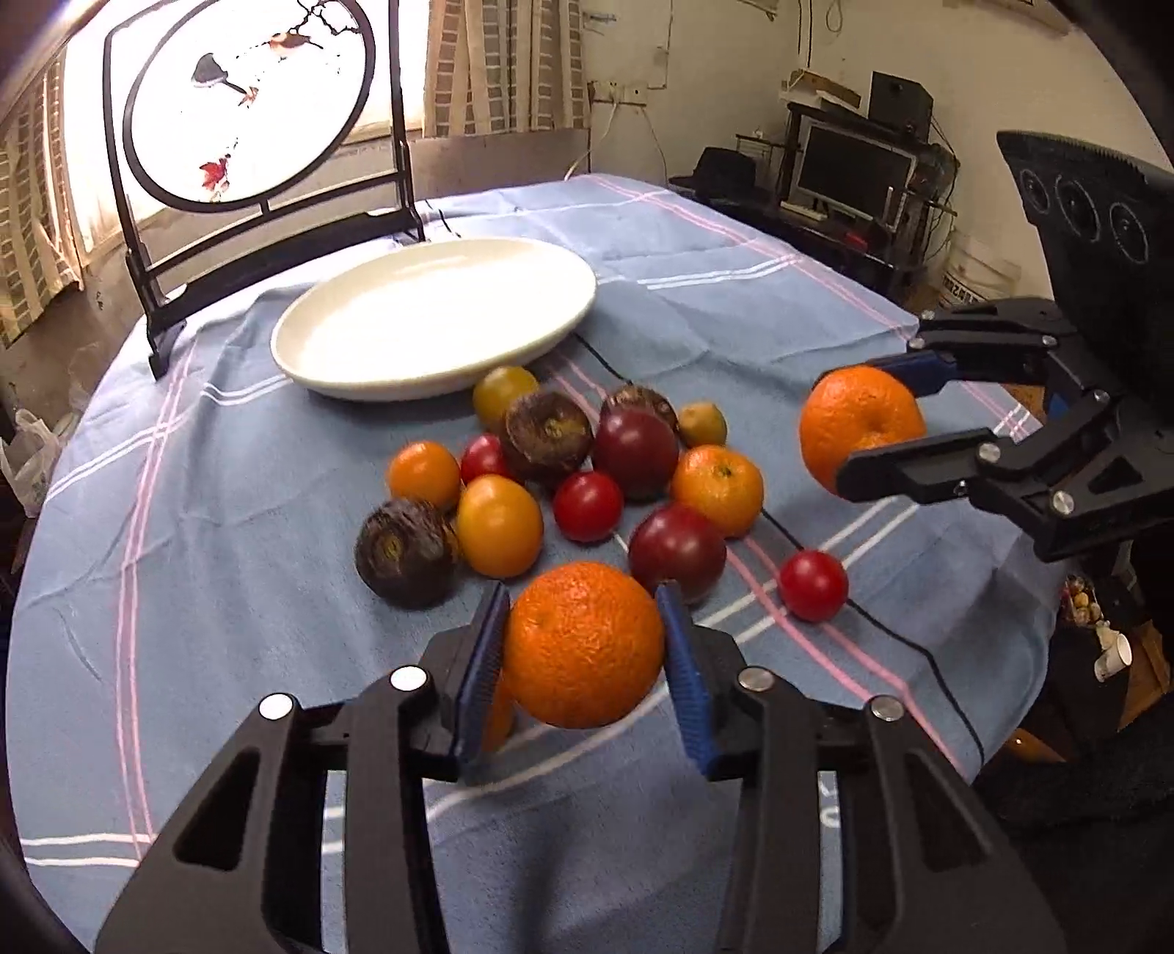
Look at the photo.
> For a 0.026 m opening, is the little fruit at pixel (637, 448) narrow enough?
No.
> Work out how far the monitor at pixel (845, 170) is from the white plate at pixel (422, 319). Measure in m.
1.507 m.
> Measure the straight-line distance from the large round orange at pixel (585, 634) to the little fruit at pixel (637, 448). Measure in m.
0.111 m.
